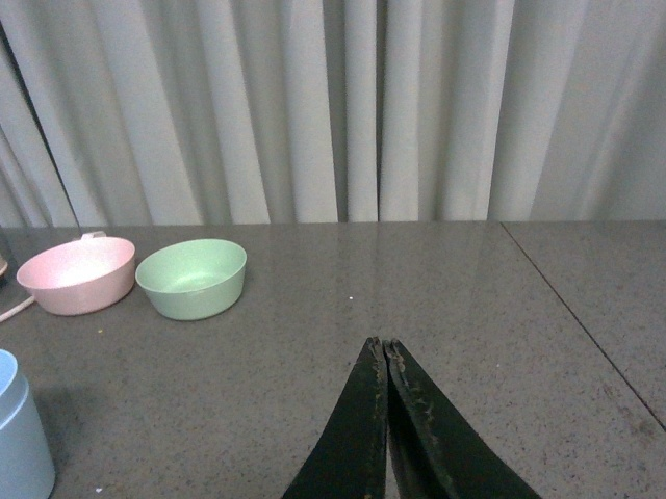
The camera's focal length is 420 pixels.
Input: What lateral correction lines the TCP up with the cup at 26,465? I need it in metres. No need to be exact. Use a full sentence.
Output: The horizontal offset in the image from the tool tip to the cup at 26,465 is 0.19 metres left.
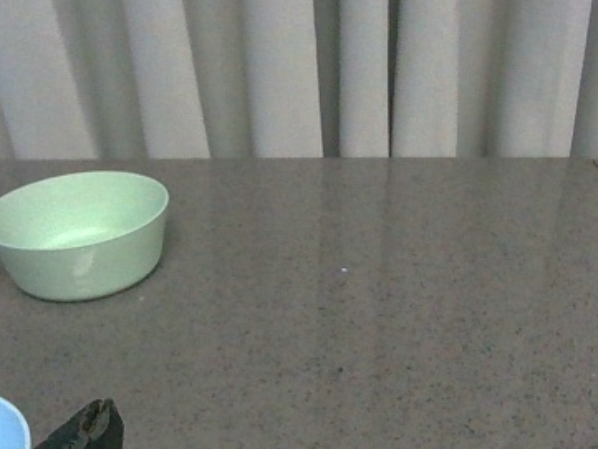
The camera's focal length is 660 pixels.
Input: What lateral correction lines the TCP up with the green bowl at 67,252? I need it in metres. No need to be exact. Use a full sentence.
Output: The horizontal offset in the image from the tool tip to the green bowl at 67,252 is 0.15 metres left.
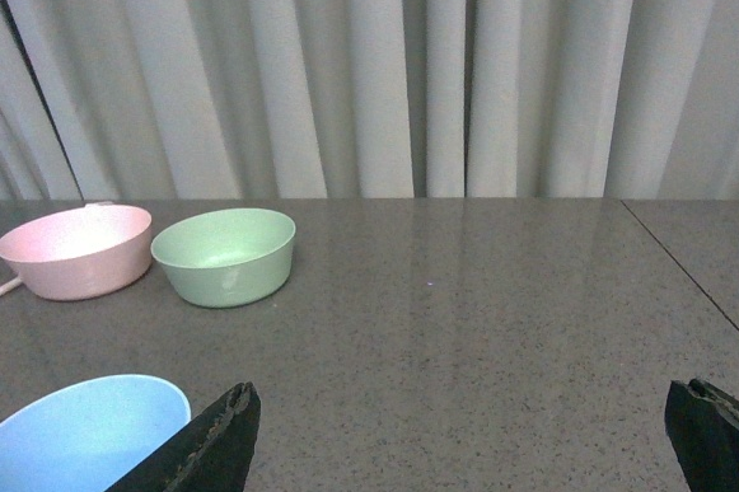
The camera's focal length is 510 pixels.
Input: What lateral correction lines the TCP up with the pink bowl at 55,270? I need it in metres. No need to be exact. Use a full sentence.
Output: The horizontal offset in the image from the tool tip to the pink bowl at 55,270 is 0.29 metres left.
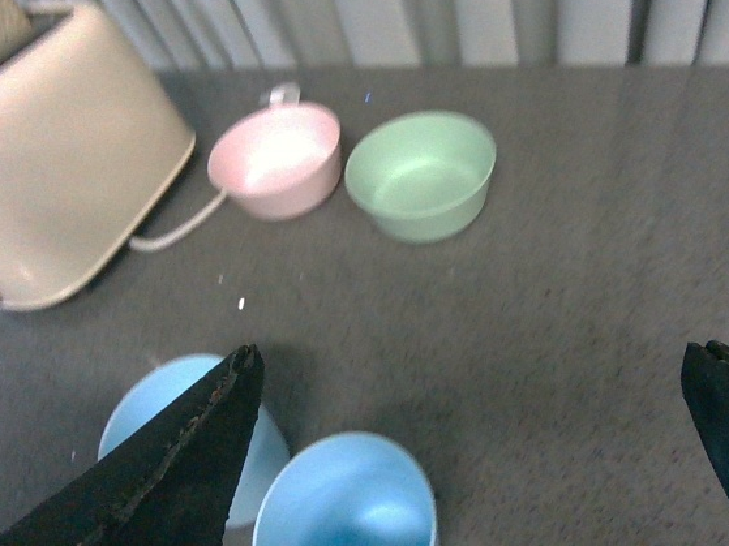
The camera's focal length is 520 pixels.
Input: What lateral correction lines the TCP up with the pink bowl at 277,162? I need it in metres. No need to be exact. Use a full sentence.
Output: The horizontal offset in the image from the tool tip to the pink bowl at 277,162 is 0.14 metres left.
